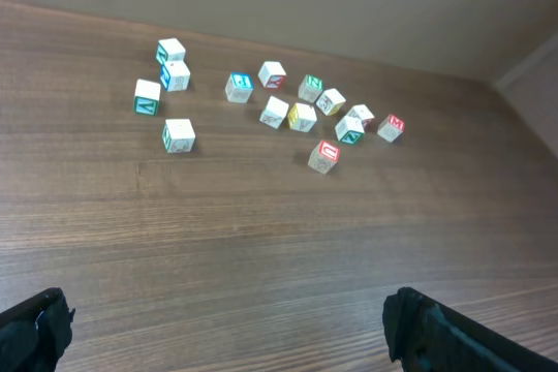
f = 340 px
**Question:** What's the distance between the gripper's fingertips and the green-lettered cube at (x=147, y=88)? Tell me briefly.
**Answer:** 37.6 centimetres from the fingertips.

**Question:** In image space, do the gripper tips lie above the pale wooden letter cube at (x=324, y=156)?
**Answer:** Nope.

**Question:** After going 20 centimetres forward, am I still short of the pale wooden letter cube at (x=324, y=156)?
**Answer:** yep

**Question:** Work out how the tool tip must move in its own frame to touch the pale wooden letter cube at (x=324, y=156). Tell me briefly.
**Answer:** Go 12.6 centimetres right, 9.3 centimetres down and 36.1 centimetres forward.

